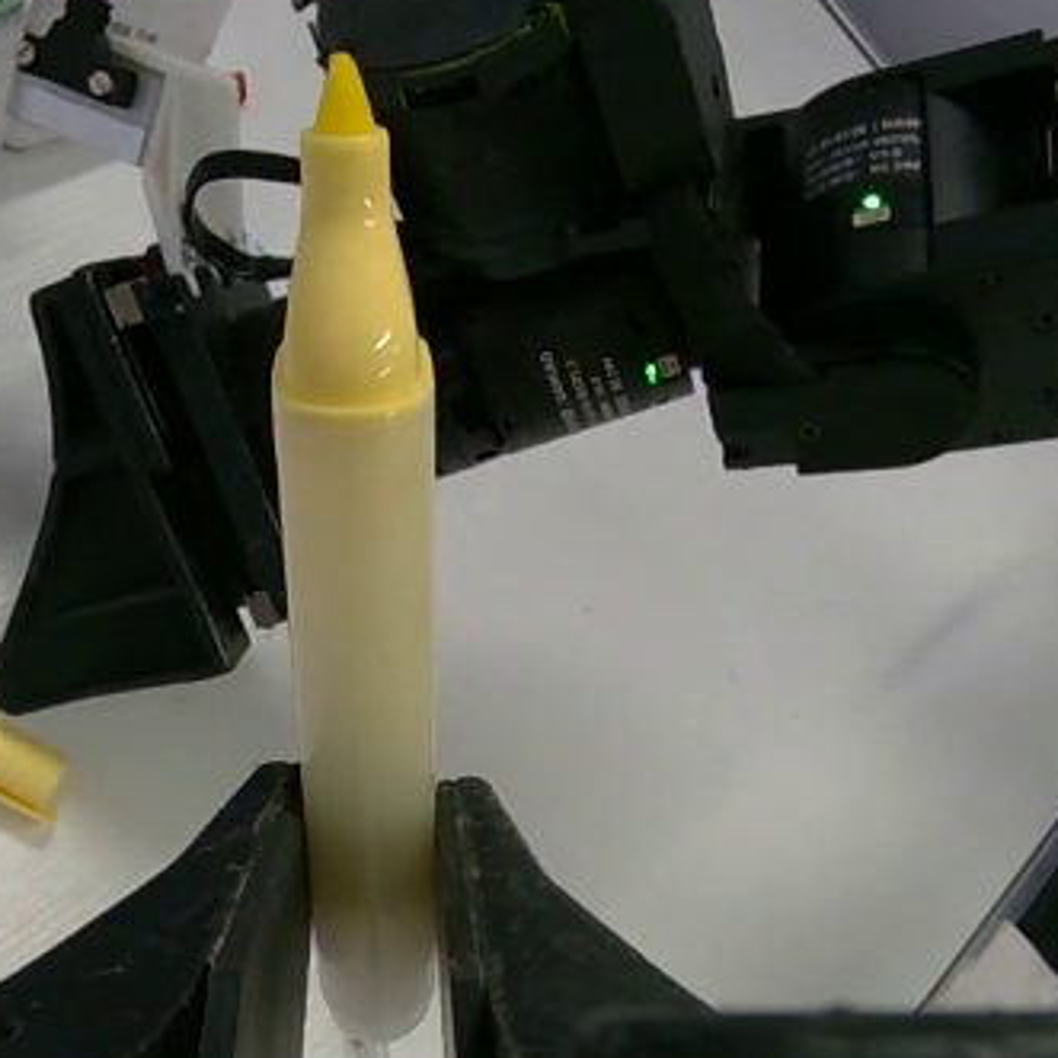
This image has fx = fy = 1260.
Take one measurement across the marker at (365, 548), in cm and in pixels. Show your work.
Real size ≈ 1.4 cm
Opposite edges: (287, 550), (434, 548)
Apparent size = sqrt((434 - 287)^2 + (550 - 548)^2) = 147 px
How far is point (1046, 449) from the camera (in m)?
0.638
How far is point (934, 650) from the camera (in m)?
0.546
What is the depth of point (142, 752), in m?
0.383
